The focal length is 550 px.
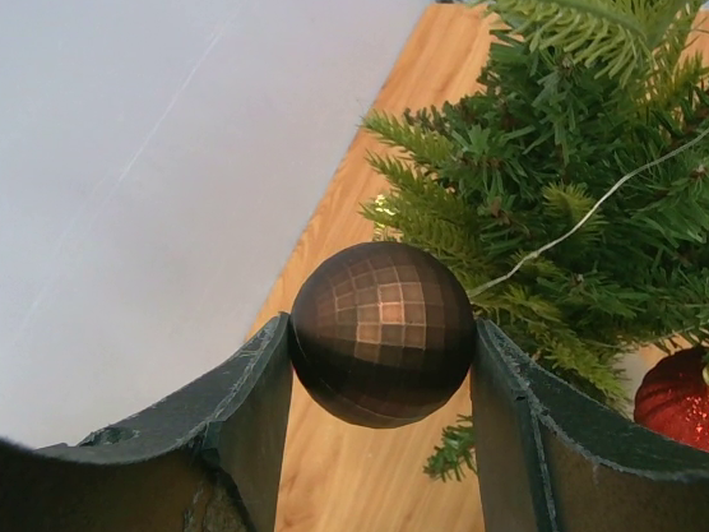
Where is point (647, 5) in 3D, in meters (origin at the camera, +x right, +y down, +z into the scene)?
(0.072, -0.064, 0.131)

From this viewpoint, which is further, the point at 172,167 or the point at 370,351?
the point at 172,167

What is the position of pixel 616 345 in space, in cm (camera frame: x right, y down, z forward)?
(10.3, 3.1, 20.9)

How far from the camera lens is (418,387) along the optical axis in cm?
12.6

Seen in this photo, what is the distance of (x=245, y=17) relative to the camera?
1.774 ft

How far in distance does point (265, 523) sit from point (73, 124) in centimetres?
41.9

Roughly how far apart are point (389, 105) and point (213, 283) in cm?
33.1

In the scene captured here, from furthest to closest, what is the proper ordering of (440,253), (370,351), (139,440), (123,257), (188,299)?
(188,299) > (123,257) > (440,253) > (370,351) > (139,440)

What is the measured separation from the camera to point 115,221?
48.3 cm

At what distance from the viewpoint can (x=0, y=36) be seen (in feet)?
1.264

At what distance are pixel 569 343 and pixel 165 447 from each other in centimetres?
17.4

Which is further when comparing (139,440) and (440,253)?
(440,253)

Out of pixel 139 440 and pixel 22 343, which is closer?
pixel 139 440

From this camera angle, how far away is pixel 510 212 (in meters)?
0.172

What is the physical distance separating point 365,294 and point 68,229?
1.311 ft

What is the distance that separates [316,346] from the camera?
12.7 cm

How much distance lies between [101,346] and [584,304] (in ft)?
1.446

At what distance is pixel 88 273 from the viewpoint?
0.476 meters

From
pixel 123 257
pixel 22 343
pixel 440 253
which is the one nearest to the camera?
pixel 440 253

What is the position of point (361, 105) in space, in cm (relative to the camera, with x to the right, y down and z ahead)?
(1.0, -21.0, 72.0)

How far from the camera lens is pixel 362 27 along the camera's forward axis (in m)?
0.684

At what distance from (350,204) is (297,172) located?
0.241 feet

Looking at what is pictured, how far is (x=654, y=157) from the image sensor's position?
0.173 meters
